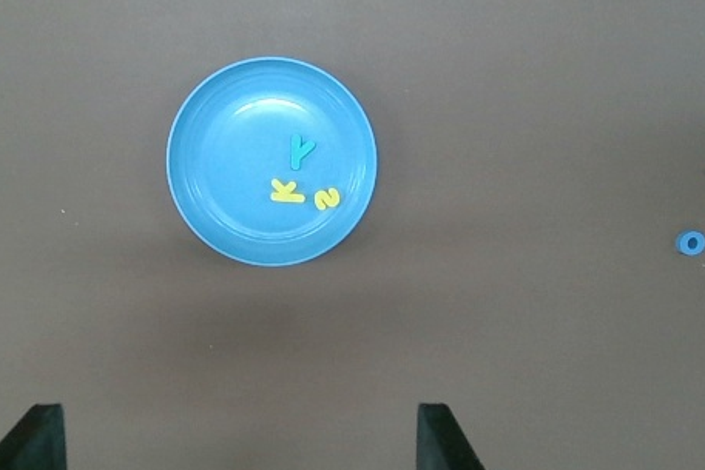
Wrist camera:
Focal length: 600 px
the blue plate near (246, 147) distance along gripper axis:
41.9 cm
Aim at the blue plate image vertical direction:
up
